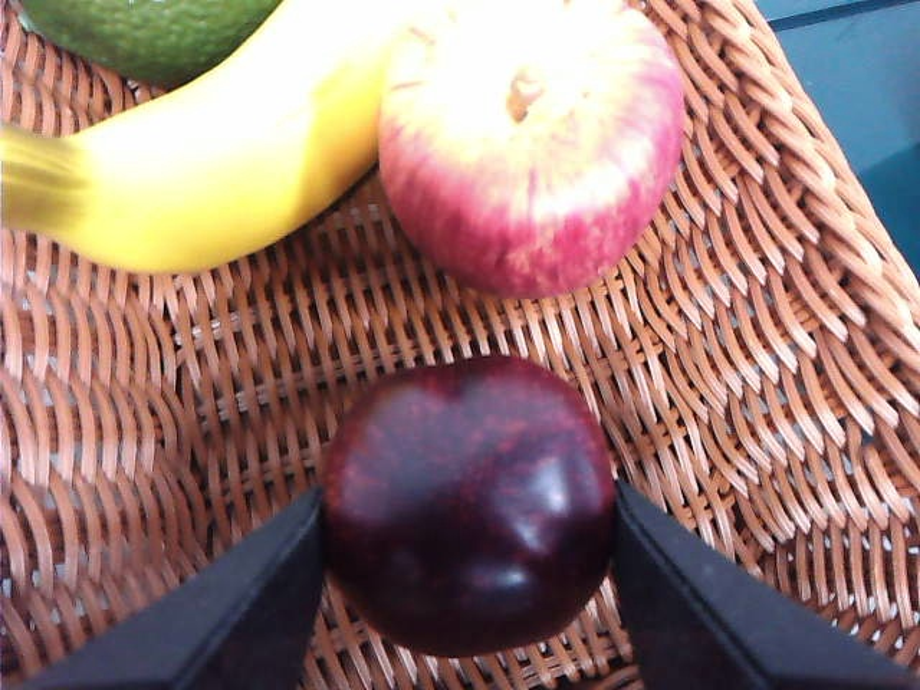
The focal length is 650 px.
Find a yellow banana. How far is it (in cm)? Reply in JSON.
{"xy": [203, 173], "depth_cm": 13.8}
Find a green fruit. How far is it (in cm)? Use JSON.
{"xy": [145, 29], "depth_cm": 16.7}
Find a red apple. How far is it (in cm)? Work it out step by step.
Position in the image: (532, 137)
Edge pixels: (380, 148), (680, 148)
Apparent size = 680 − 380 = 300 px
Real size ≈ 6.3 cm
Depth = focal length × real size ÷ apparent size = 650 × 6.3 ÷ 300 = 13.7 cm
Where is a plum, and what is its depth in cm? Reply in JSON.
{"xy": [467, 503], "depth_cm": 10.2}
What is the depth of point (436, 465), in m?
0.10
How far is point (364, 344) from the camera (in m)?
0.18
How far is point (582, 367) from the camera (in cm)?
18.2
